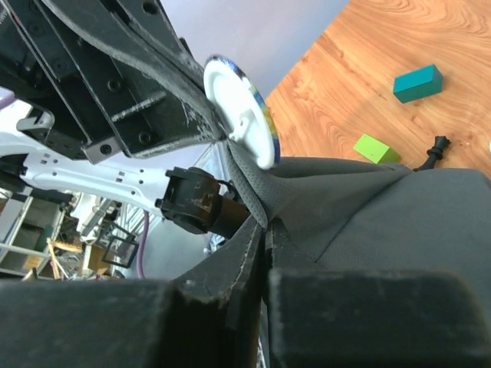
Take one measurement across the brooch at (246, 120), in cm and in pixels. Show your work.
Actual span ~ 4.1 cm
Edges: (213, 56), (271, 167)
Apparent span = sqrt((271 - 213)**2 + (167 - 56)**2) = 125 px
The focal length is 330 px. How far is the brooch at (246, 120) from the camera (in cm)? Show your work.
Distance = focal length * actual span / apparent span = 330 * 4.1 / 125 = 10.8 cm
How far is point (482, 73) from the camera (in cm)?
35.6
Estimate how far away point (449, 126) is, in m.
0.361
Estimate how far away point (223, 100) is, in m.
0.115
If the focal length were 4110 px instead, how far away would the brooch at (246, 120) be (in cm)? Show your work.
Distance = focal length * actual span / apparent span = 4110 * 4.1 / 125 = 134.8 cm
